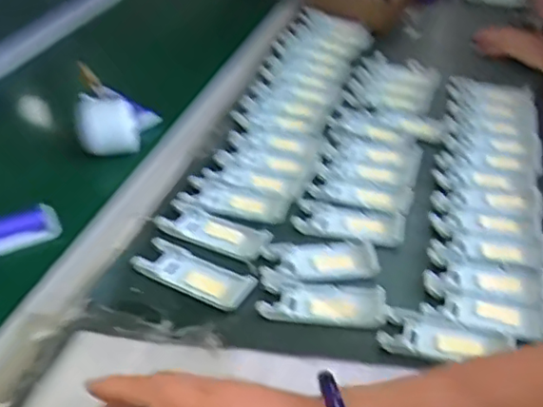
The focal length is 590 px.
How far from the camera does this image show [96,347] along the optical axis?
0.47 metres

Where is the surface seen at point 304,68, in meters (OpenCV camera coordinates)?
(0.048, -0.193, 0.852)

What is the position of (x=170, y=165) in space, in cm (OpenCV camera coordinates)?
(-11.4, -4.2, 68.3)

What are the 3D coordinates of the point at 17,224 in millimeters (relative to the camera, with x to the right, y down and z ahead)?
(-238, 20, 575)

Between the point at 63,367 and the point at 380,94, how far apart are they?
0.54 m

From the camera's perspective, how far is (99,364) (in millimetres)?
455

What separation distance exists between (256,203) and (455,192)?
0.697ft

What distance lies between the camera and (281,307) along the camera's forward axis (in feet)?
1.64

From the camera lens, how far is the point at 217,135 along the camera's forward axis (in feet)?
2.35

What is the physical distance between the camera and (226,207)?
61.5 cm

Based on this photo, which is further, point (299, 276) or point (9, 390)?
point (299, 276)

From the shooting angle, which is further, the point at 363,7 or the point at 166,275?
the point at 363,7

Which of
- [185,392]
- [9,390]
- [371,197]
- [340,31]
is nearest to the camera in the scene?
[185,392]

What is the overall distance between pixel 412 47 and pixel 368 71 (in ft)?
0.59

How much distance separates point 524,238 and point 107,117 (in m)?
0.46

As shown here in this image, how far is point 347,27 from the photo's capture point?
0.97 metres

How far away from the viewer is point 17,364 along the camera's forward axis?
18.09 inches

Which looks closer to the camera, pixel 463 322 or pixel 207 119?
pixel 463 322

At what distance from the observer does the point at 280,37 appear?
910 millimetres

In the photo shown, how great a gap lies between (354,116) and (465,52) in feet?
0.93

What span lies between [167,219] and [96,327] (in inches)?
5.36

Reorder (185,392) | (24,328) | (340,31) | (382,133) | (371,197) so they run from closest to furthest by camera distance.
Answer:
(185,392) < (24,328) < (371,197) < (382,133) < (340,31)

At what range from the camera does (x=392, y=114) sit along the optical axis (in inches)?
29.91
